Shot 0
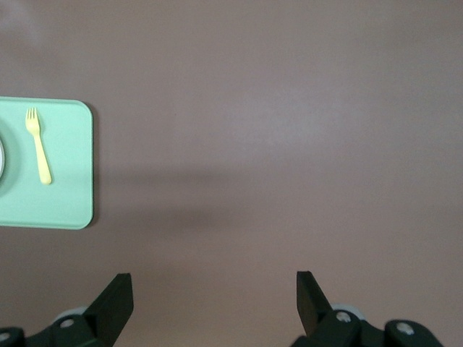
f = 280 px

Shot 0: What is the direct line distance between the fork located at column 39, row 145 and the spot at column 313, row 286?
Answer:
633 millimetres.
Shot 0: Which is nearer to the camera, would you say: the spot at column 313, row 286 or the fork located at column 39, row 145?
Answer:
The spot at column 313, row 286.
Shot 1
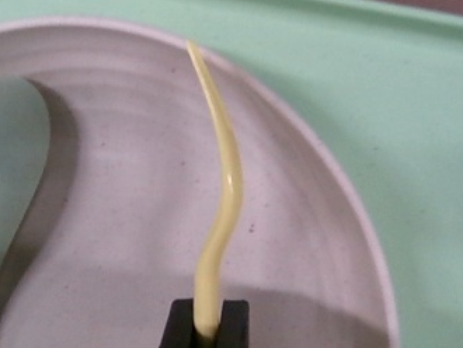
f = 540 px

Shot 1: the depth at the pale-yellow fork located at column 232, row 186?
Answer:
169 millimetres.
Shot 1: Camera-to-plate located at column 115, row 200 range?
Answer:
184 millimetres.
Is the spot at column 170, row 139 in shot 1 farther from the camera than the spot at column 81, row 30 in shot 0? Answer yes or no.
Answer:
No.
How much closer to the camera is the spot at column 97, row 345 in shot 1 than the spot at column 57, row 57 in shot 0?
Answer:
367 millimetres.
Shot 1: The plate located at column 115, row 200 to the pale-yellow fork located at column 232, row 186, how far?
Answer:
42 millimetres.
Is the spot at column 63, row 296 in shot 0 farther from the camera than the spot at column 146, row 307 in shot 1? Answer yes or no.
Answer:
Yes.
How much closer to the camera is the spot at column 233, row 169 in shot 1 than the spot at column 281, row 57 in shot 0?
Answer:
379 millimetres.
